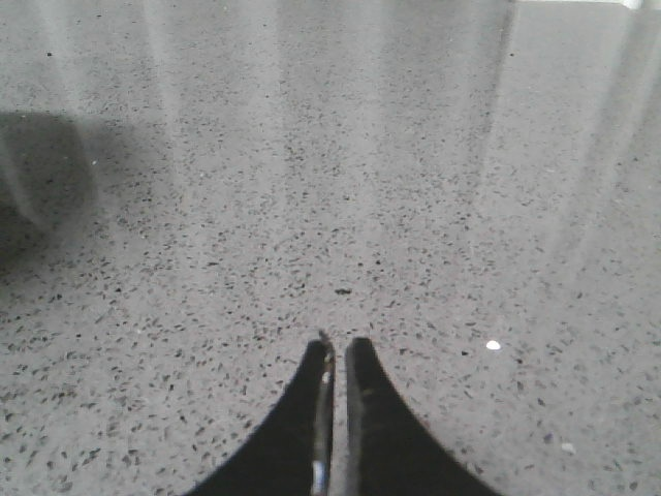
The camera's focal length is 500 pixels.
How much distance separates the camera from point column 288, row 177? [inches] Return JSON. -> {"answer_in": 10.3}
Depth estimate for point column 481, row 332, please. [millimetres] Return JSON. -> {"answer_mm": 177}
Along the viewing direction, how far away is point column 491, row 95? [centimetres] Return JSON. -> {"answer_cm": 35.3}
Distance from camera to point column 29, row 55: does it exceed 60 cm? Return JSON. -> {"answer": false}
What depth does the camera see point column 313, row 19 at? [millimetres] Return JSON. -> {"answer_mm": 508}
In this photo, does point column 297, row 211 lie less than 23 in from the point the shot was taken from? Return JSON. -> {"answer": true}
